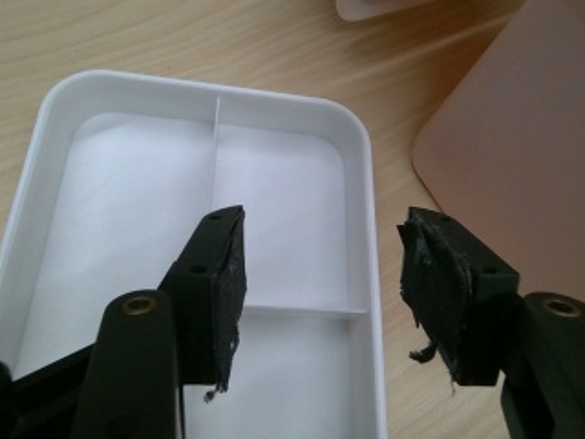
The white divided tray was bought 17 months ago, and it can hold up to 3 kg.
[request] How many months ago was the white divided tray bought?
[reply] The white divided tray was bought 17 months ago.
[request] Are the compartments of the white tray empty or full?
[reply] They look empty.
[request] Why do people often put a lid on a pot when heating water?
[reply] A lid keeps the heat in, so the water boils sooner.
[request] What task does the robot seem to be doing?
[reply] Reaching toward a divided tray.
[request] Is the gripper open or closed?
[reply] Open.
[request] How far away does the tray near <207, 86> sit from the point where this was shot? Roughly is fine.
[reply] 20 cm
